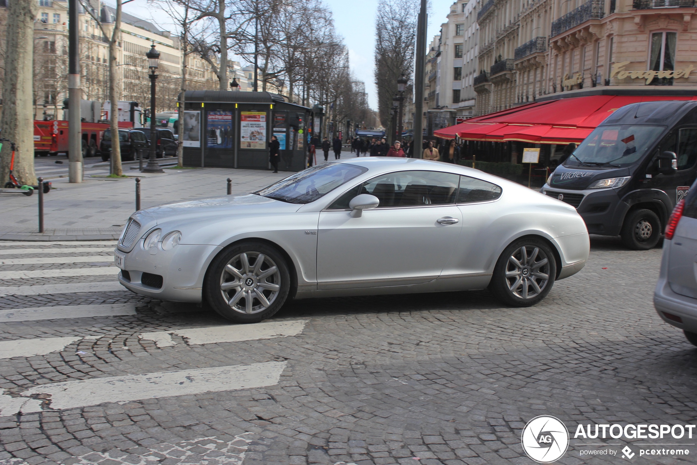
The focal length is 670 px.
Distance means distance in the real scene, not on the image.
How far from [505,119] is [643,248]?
17.5 metres

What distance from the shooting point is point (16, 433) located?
3518 mm

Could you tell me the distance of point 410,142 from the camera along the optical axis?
46344 millimetres

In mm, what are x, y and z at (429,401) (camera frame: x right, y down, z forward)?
(491, 1030, 4082)

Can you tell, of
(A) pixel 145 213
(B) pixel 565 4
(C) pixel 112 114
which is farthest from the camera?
(B) pixel 565 4

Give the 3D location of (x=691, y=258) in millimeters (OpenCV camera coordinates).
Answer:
(2324, 179, 4535)

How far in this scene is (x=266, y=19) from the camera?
40250mm

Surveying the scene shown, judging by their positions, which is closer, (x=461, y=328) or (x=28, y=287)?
(x=461, y=328)

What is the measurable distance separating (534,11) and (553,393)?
144ft

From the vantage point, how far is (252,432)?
3.60m

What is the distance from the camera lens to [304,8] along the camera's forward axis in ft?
138

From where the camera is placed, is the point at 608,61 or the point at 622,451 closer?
the point at 622,451

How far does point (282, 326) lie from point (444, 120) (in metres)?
58.4

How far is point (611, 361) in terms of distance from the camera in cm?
493

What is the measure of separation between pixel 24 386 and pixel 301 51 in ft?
149

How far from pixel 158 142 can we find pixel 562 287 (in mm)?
37711

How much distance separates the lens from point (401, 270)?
6125 mm

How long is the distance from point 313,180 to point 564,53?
32870mm

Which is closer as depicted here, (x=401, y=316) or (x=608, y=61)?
(x=401, y=316)

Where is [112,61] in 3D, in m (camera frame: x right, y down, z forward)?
(-7.82, -5.67, 22.14)

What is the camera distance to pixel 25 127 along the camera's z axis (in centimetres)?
1753

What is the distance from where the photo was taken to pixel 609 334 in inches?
225

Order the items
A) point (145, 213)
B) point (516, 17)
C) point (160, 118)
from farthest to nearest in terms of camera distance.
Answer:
point (160, 118) > point (516, 17) > point (145, 213)
